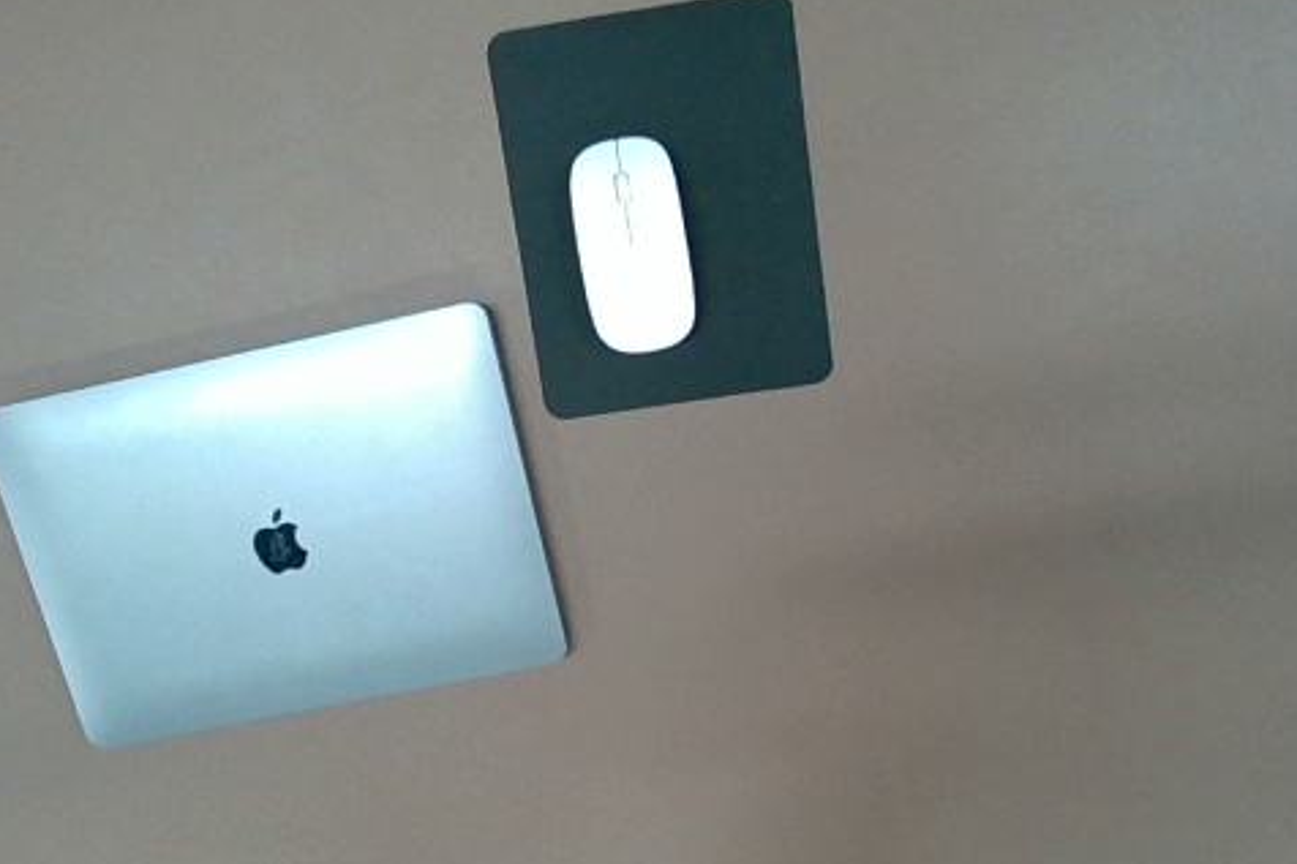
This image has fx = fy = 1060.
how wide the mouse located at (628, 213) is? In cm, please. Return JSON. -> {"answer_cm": 5.8}
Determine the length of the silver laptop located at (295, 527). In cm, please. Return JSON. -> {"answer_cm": 30.2}
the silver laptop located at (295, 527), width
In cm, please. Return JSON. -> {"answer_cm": 21.0}
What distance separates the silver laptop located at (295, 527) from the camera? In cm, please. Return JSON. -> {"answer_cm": 61.3}
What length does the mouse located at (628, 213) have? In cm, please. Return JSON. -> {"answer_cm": 11.5}
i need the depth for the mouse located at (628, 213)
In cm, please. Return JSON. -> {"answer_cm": 56.2}
